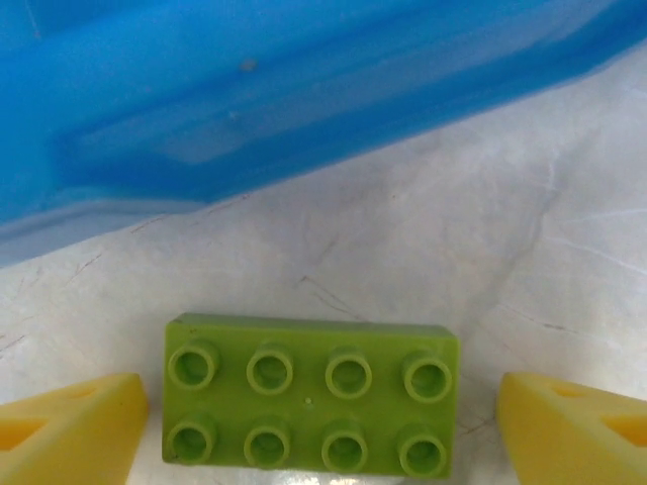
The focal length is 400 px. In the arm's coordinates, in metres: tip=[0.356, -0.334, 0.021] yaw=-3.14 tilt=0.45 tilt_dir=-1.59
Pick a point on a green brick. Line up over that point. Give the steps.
Green brick: at (311, 395)
Where the gripper would land: (321, 393)
Error right in the image ≈ -0.002 m
Error up in the image ≈ 0.002 m
Image right, in the arm's axes = (cos(yaw), sin(yaw)) = (cos(-3.14), sin(-3.14)) = (-1.000, -0.002)
Image up, in the arm's axes = (-sin(yaw), cos(yaw)) = (0.002, -1.000)
Move = error right · image right + error up · image up = -0.002 · (-1.000, -0.002) + 0.002 · (0.002, -1.000) = (0.002, -0.002) m
New position = tip + move = (0.356, -0.334) + (0.002, -0.002) = (0.358, -0.336) m
Length of the move = √(0.002² + (-0.002)²) = 0.003 m
Already lined up (within 0.02 m)? 0.003 < 0.02, so yes
